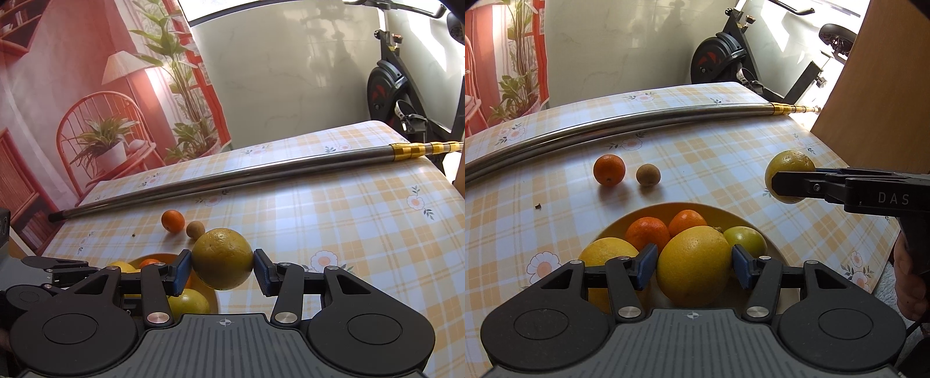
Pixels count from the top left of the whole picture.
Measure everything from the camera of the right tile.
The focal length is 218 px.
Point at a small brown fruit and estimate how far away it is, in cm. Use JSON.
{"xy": [648, 175], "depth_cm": 24.4}
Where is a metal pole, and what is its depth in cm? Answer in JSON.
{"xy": [639, 125], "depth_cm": 31.4}
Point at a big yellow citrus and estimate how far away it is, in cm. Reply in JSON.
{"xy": [695, 264], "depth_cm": 11.7}
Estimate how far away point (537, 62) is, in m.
0.68
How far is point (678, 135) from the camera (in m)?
0.34
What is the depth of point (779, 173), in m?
0.16
